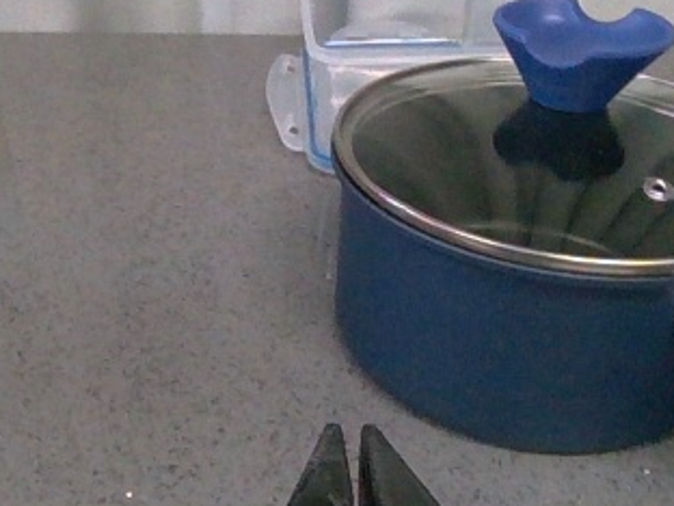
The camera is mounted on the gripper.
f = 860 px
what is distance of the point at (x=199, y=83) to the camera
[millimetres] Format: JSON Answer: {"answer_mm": 599}
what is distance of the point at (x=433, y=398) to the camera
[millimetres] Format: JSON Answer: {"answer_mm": 316}
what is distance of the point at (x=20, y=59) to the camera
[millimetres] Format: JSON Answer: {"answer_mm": 630}
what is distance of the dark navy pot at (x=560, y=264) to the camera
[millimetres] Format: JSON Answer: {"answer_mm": 262}
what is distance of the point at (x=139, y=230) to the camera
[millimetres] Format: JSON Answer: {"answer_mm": 431}
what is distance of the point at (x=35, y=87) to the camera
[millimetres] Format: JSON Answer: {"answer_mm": 587}
